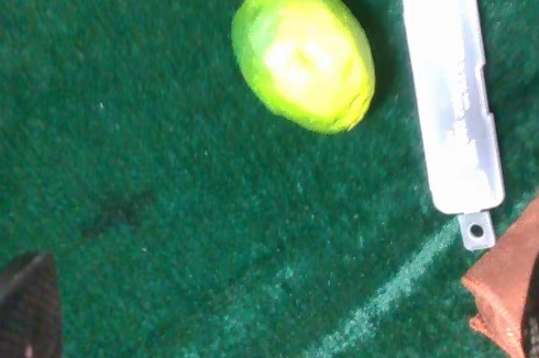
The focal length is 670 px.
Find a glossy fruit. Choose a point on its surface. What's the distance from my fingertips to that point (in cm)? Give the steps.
Where the fingertips would meet: pixel (287, 294), depth ≈ 12.4 cm
Glossy fruit: pixel (300, 43), depth ≈ 31.4 cm
Forward = object depth - fingertip depth = 31.4 - 12.4 = 19.0 cm
Right of the fingertips ≈ 1.1 cm
Down from the fingertips ≈ -7.2 cm
Straight-line distance = √(forward² + right² + down²) = √(19.0² + 1.1² + (-7.2)²) = 20.3 cm
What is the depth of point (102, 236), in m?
0.383
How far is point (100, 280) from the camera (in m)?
0.385
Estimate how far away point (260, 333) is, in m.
0.382
